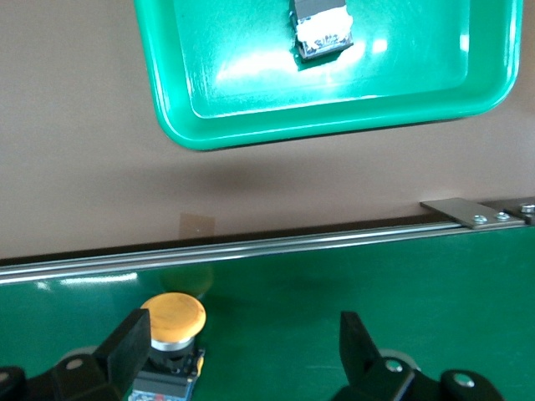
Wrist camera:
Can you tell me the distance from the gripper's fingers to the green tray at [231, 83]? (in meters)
0.171 meters

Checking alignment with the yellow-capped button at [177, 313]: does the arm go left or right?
left

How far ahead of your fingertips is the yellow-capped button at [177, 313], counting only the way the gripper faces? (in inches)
1.0 inches

